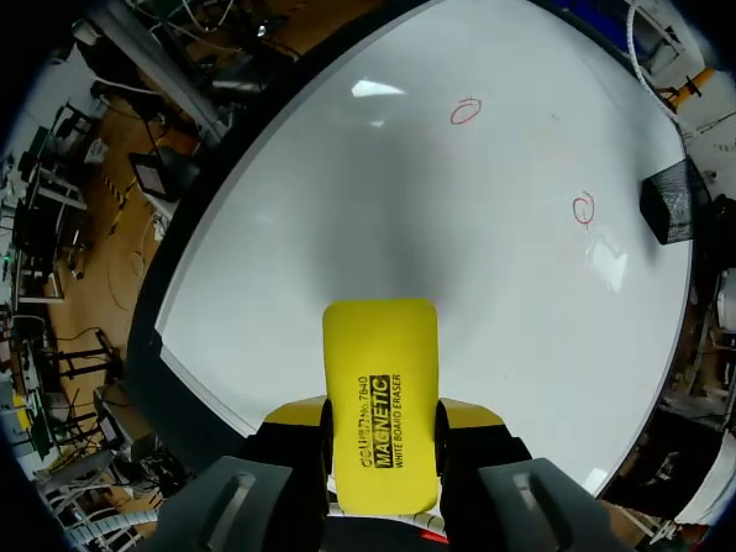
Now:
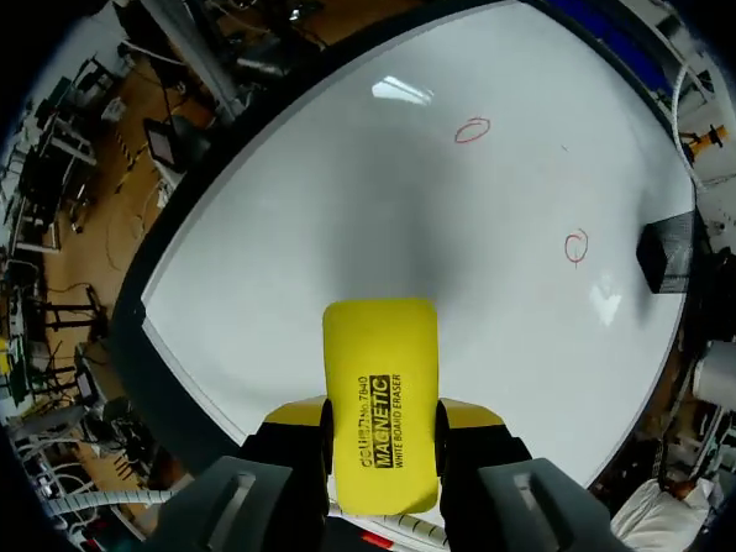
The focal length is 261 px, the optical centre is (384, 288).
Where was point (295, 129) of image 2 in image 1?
[287, 135]
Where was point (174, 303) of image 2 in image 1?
[189, 328]
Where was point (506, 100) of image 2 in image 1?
[489, 79]
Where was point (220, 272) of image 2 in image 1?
[233, 289]
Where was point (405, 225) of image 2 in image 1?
[414, 213]
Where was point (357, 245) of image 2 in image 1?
[370, 239]
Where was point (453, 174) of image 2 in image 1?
[453, 157]
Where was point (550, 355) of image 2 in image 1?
[574, 321]
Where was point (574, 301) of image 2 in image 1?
[589, 265]
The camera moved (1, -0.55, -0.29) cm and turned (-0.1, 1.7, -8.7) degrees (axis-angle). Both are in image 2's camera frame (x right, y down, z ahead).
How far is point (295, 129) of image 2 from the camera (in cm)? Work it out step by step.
In image 1: (287, 135)
Lens distortion: too large to triangulate
Estimated depth ≈ 20.4 cm
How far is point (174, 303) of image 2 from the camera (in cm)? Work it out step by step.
In image 1: (189, 328)
Lens distortion: too large to triangulate
Estimated depth ≈ 19.6 cm
